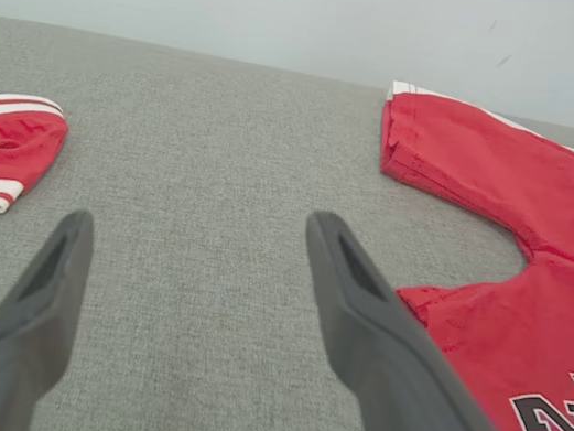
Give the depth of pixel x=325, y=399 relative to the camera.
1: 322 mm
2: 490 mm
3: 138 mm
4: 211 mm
4

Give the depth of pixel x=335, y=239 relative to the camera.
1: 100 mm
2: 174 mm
1

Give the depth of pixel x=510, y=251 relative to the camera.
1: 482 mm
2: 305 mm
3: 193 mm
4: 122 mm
2

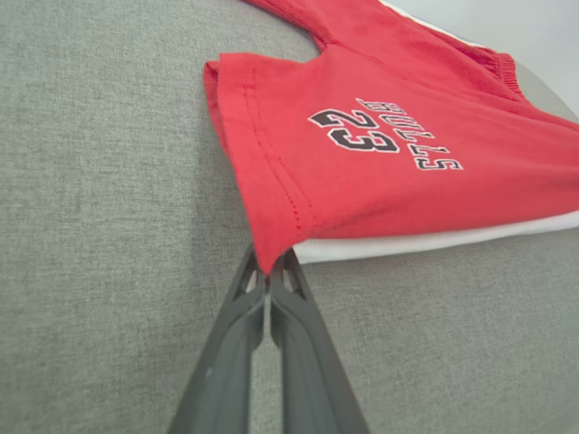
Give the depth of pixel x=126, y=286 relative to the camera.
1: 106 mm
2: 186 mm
1

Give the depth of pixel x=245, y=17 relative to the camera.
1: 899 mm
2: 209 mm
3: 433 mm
2

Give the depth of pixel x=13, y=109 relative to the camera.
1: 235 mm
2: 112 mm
2

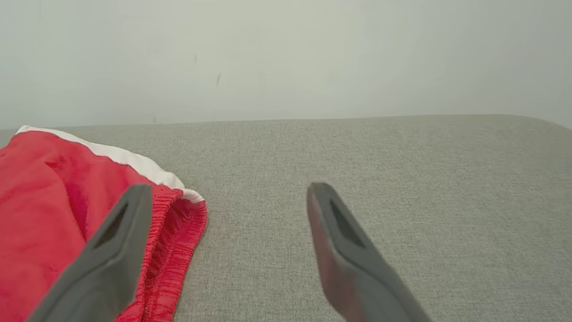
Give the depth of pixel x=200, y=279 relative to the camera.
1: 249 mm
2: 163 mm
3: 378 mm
1

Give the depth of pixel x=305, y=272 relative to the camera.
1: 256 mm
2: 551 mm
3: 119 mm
1

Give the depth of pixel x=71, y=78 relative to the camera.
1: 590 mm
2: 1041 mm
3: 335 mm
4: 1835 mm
1

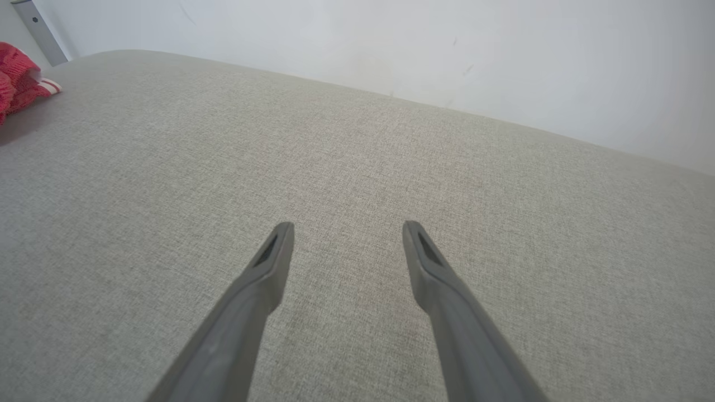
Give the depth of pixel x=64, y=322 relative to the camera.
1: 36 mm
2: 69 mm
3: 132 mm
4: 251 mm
3

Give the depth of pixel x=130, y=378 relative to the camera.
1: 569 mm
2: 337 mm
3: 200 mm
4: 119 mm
4

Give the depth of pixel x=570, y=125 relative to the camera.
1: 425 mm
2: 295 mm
1

